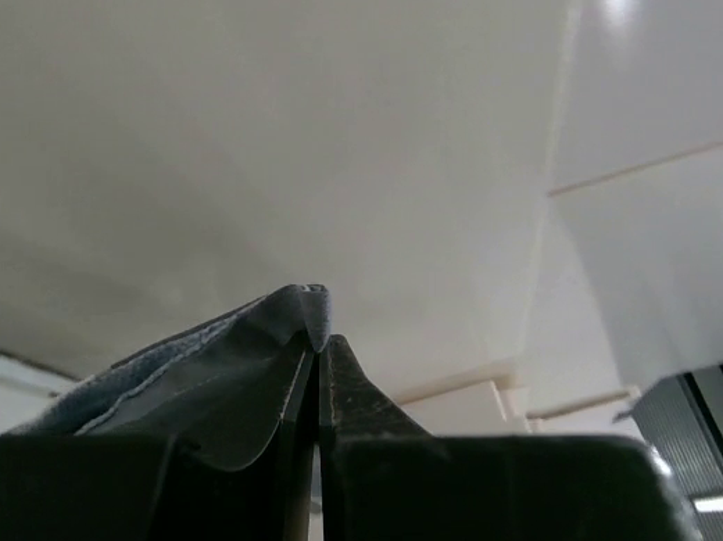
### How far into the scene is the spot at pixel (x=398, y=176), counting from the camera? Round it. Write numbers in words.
Forty-four centimetres.

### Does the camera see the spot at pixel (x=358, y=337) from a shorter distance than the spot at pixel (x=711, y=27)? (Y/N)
N.

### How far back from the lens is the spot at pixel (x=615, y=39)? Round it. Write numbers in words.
Thirty-seven centimetres.

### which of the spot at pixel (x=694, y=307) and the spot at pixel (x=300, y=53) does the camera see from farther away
The spot at pixel (x=694, y=307).

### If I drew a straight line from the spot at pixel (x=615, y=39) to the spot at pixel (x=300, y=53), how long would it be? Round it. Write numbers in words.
Twenty-two centimetres.

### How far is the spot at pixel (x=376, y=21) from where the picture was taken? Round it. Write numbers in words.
Thirty-one centimetres.

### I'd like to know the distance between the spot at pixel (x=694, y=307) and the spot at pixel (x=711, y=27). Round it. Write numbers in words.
Seventy-five centimetres.

